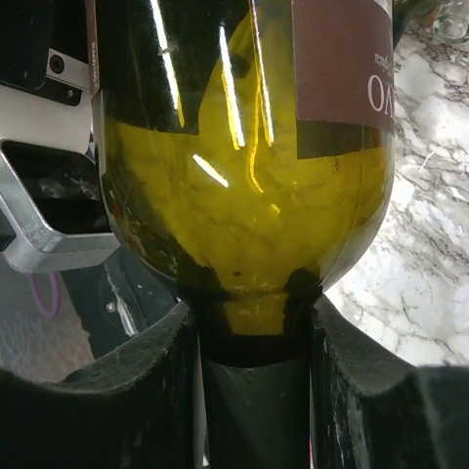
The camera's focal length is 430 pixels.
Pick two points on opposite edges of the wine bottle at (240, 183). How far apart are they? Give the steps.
Actual size ≈ 7.3 cm
Edge pixels: (102, 183), (391, 183)
Size in the image = 391 − 102 = 289 px
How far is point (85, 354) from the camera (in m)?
0.507
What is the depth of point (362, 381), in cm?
6.3
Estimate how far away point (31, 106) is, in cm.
14.2
